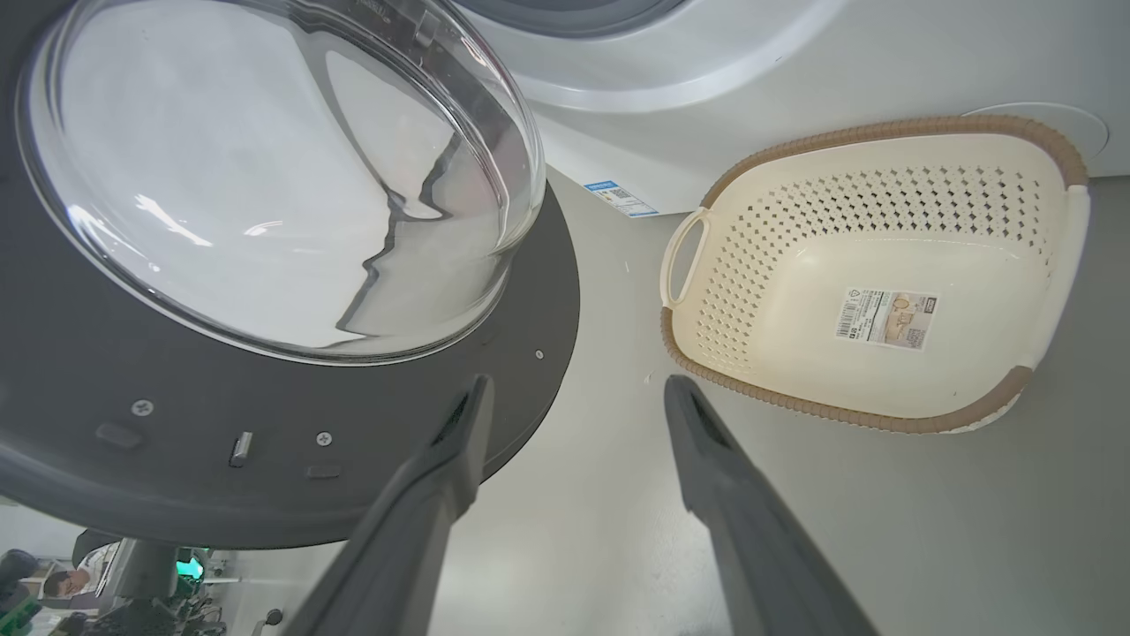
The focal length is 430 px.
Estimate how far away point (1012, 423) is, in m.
0.341
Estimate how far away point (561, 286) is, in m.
0.377
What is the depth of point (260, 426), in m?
0.204
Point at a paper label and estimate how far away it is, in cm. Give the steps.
Position in the image: (885, 316)
Endpoints: (882, 344), (890, 291)
Apparent size = √((890 − 882)² + (344 − 291)²) = 54 px
Physical size ≈ 5.6 cm
Depth = focal length × physical size / apparent size = 430 × 5.6 / 54 = 44.6 cm
